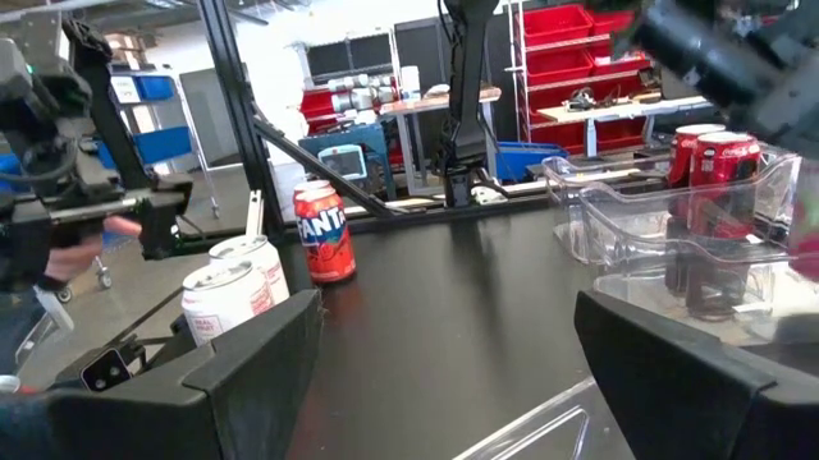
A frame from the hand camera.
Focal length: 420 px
The width across the red can @ x=320, y=205 works out to 6.1 cm.
Based on the photo, the length of the red can @ x=320, y=205 is estimated at 12.4 cm.
